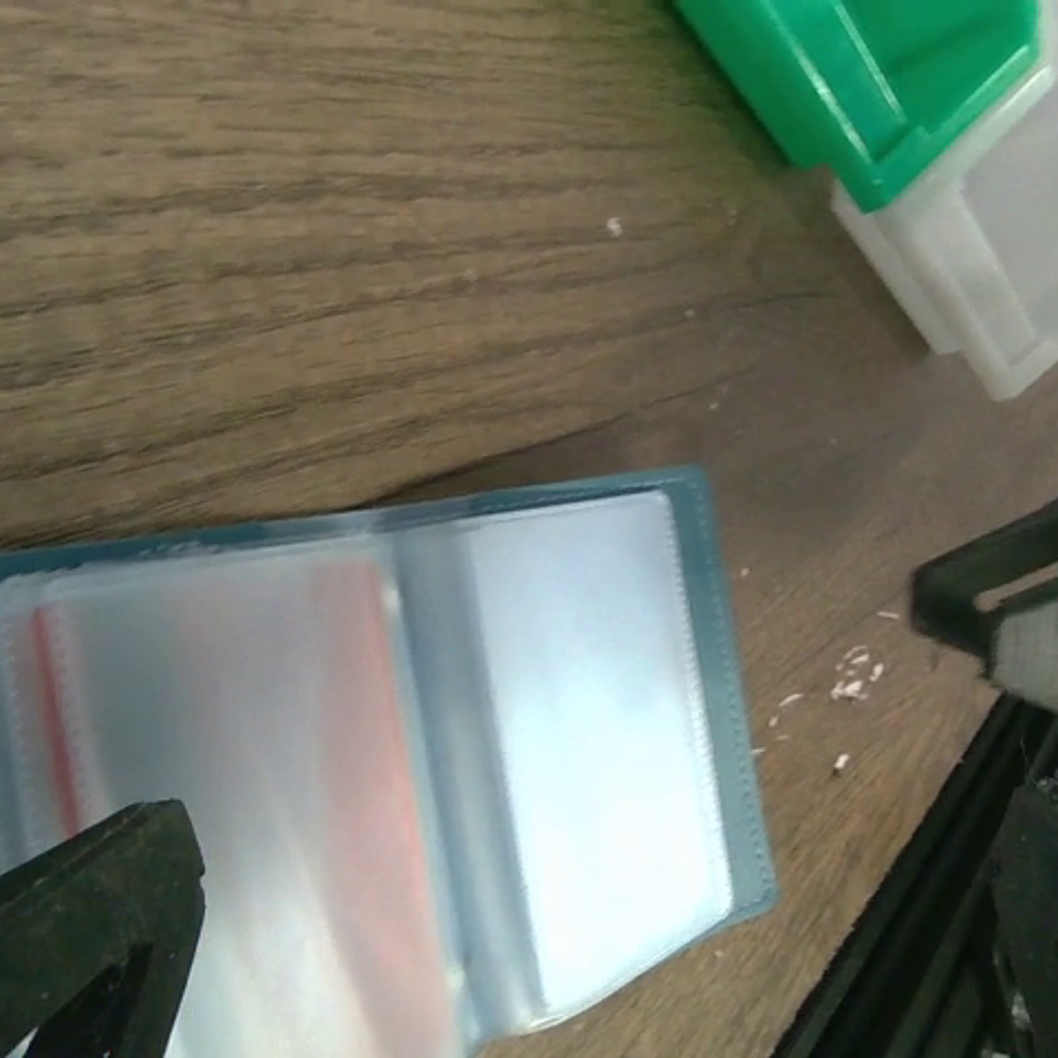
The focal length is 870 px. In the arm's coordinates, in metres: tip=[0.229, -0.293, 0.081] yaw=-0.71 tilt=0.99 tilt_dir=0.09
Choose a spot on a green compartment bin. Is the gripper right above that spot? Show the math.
Green compartment bin: pixel (871, 91)
Going straight down, the gripper lands at: (325, 815)
Error right in the image ~ 0.152 m
Error up in the image ~ 0.202 m
Image right, in the arm's axes = (cos(yaw), sin(yaw)) = (cos(-0.71), sin(-0.71)) = (0.758, -0.652)
Image up, in the arm's axes = (-sin(yaw), cos(yaw)) = (0.652, 0.758)
Move = error right * image right + error up * image up = 0.152 * (0.758, -0.652) + 0.202 * (0.652, 0.758) = (0.247, 0.054) m
Target = tip + move = (0.229, -0.293) + (0.247, 0.054) = (0.476, -0.239) m
Length of the move = sqrt(0.247**2 + 0.054**2) = 0.253 m
Lined up (within 0.02 m)? 0.253 >= 0.02, so no
